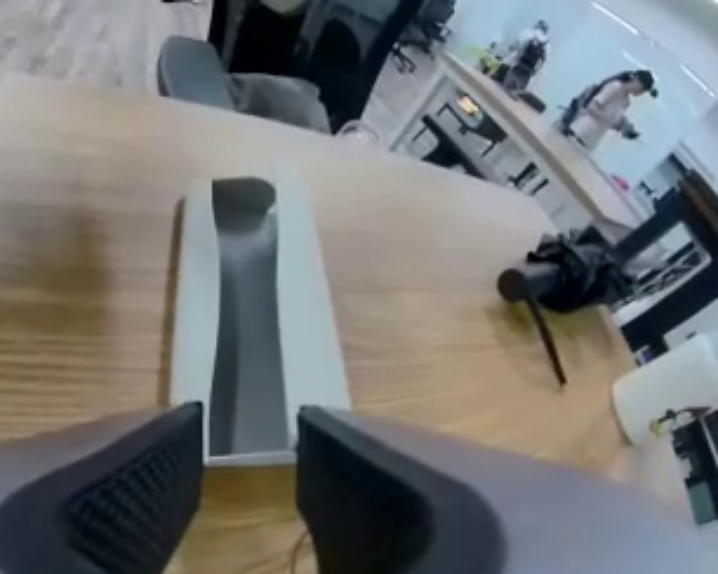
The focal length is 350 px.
- Distance of pixel <486, 217> from the lens, in centimetres?
- Roughly 46.0 centimeters from the viewpoint.
- Estimate how far from the lens pixel <57, 462> is. Use centimetres.
- The camera is 5.7 centimeters from pixel <57, 462>.
- Next, the distance between pixel <486, 217> and pixel <408, 48>. Use centimetres.
- approx 517.6 centimeters
- Pixel <363, 175> is how far from the camera, in centimetres?
- Estimated at 34.3 centimeters.
- distance from camera to pixel <111, 295>, in centimetres?
- Around 14.4 centimeters.
- Pixel <52, 248> — depth, in centimetres?
- Its depth is about 13.3 centimeters.
